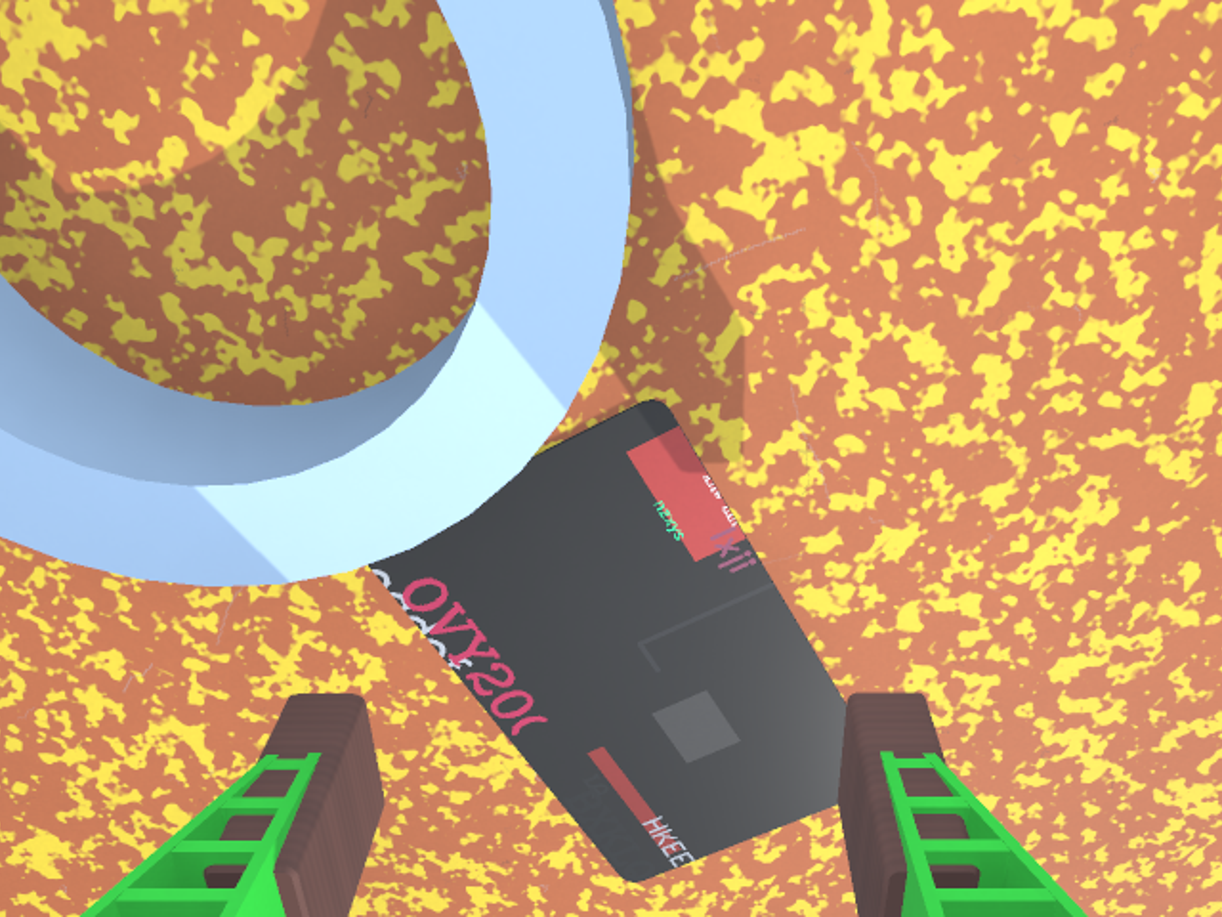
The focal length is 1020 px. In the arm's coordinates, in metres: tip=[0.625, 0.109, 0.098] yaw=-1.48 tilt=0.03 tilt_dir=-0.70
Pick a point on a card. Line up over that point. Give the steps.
Card: at (632, 646)
Going straight down, the gripper lands at: (616, 620)
Offset right in the picture ~ 0.003 m
Offset up in the picture ~ -0.005 m
Picture right, in the arm's axes = (cos(yaw), sin(yaw)) = (cos(-1.48), sin(-1.48)) = (0.091, -0.996)
Picture up, in the arm's axes = (-sin(yaw), cos(yaw)) = (0.996, 0.091)
Move = offset right * picture right + offset up * picture up = 0.003 * (0.091, -0.996) + (-0.005) * (0.996, 0.091) = (-0.005, -0.003) m
Goal = tip + move = (0.625, 0.109) + (-0.005, -0.003) = (0.620, 0.106) m
Length of the move = sqrt((-0.005)**2 + (-0.003)**2) = 0.006 m
Lined up to begin with (within 0.02 m)? 0.006 < 0.02, so yes
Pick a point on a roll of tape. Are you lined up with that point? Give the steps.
Roll of tape: at (239, 470)
Going straight down, the gripper lands at: (616, 620)
Offset right in the picture ~ -0.046 m
Offset up in the picture ~ 0.038 m
Picture right, in the arm's axes = (cos(yaw), sin(yaw)) = (cos(-1.48), sin(-1.48)) = (0.091, -0.996)
Picture up, in the arm's axes = (-sin(yaw), cos(yaw)) = (0.996, 0.091)
Move = offset right * picture right + offset up * picture up = -0.046 * (0.091, -0.996) + 0.038 * (0.996, 0.091) = (0.034, 0.049) m
Goal = tip + move = (0.625, 0.109) + (0.034, 0.049) = (0.659, 0.158) m
Length of the move = sqrt(0.034**2 + 0.049**2) = 0.060 m
Lined up (within 0.02 m)? 0.060 >= 0.02, so no
